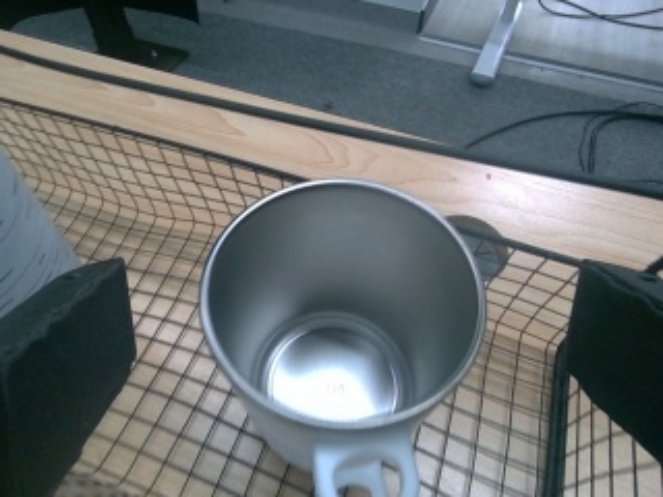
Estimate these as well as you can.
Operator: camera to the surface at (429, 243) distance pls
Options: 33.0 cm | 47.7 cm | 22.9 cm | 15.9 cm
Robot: 15.9 cm
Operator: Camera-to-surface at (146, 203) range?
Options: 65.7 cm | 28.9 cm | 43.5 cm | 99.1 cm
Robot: 28.9 cm
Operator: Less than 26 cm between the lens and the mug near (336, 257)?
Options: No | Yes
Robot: Yes
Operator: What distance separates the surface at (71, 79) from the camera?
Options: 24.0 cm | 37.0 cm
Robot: 37.0 cm
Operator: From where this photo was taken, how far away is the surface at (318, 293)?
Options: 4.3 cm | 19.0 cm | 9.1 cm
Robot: 19.0 cm
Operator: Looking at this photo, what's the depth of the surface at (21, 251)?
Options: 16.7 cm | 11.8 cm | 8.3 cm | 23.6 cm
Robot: 16.7 cm
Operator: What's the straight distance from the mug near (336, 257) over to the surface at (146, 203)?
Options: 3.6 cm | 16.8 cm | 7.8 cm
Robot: 16.8 cm
